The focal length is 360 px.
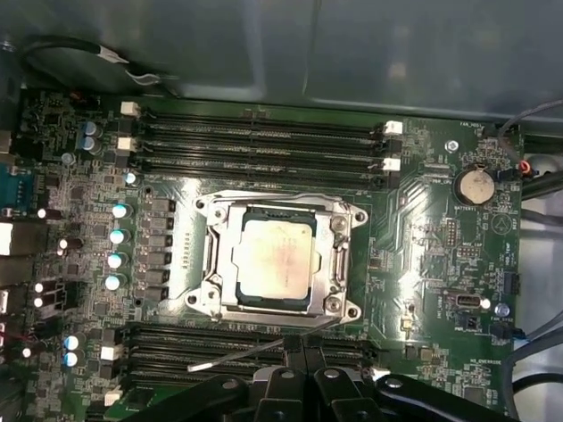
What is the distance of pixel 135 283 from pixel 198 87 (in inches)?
4.73

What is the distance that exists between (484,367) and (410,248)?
81mm

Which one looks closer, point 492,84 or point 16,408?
point 492,84

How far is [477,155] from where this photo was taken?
211mm

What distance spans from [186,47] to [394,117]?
0.403 feet

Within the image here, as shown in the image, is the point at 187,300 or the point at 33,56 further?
the point at 187,300

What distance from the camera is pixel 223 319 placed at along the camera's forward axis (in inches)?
8.08

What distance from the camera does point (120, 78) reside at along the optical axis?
0.194m

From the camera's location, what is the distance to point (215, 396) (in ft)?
0.323

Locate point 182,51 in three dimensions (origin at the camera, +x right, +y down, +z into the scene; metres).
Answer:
(-0.046, -0.075, 0.165)

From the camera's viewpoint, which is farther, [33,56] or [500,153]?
[500,153]

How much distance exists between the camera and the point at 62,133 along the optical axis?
212 mm

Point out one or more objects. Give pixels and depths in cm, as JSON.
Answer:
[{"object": "thin metal locking lever", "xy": [232, 355], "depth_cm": 20.0}, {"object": "cpu cover", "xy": [220, 264], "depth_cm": 20.1}]

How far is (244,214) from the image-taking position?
0.203 meters

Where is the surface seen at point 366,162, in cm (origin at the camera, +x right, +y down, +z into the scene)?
(4.9, -2.8, 20.6)

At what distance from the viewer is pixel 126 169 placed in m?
0.209

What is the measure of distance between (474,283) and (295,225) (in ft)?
0.365

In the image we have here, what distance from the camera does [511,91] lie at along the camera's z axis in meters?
0.174
